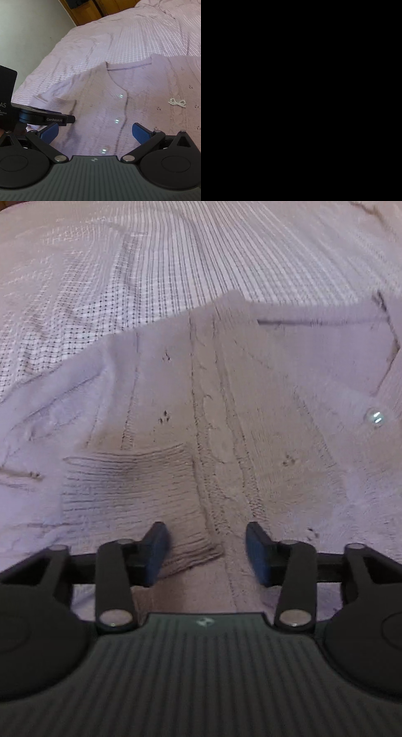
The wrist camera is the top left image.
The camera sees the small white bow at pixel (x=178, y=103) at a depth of eighteen centimetres.
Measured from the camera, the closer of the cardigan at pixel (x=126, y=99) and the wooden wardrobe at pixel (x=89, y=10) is the cardigan.
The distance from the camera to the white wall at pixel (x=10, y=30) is one hundred twenty-seven centimetres.
